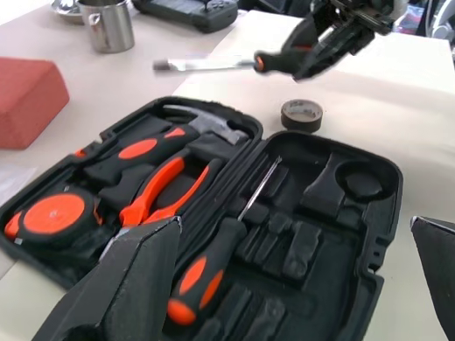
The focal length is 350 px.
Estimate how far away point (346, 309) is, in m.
0.239
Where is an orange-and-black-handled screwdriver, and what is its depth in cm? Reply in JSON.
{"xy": [198, 284], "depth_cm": 23.5}
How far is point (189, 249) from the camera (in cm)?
25.5
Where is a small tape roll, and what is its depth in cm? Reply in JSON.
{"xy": [301, 114], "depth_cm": 41.6}
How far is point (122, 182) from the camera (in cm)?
30.0
